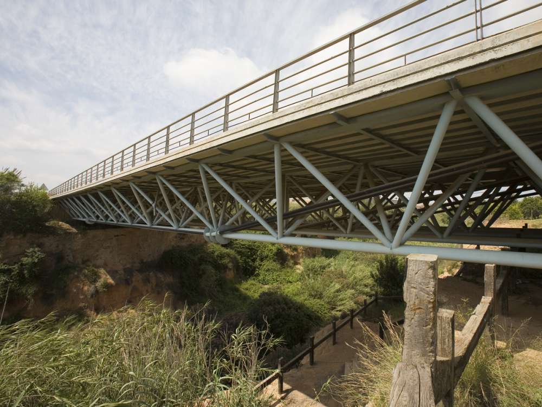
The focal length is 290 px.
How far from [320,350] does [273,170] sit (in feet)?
23.3

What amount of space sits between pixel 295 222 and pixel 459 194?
5.78 m

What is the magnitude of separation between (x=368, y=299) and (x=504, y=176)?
39.1ft

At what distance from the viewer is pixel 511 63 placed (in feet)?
8.70

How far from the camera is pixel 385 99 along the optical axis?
11.5 feet

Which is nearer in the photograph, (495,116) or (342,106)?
(495,116)

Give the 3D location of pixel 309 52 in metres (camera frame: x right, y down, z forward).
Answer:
(0.65, -2.54, 4.85)

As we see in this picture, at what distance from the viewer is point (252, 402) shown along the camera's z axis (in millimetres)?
4289

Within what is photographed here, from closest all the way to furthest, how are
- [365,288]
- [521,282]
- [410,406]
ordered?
[410,406] < [521,282] < [365,288]

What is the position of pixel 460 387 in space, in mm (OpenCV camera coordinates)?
(2598, 2516, 3947)

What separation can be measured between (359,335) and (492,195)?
22.8 feet

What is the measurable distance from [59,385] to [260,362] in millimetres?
2889

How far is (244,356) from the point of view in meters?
5.35

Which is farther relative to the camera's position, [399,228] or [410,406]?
[399,228]

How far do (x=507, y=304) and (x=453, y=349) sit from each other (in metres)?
7.83

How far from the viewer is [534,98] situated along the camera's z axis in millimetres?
3426

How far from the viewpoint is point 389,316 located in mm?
11328

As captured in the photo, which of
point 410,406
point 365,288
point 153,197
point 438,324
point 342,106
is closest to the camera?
point 410,406

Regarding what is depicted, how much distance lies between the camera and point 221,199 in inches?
477

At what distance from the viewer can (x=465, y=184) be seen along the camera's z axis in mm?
10406

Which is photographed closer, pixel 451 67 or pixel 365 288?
pixel 451 67

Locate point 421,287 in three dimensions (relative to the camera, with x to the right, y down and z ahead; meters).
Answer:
(1.06, 0.59, 2.03)

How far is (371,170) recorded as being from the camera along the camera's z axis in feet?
23.6
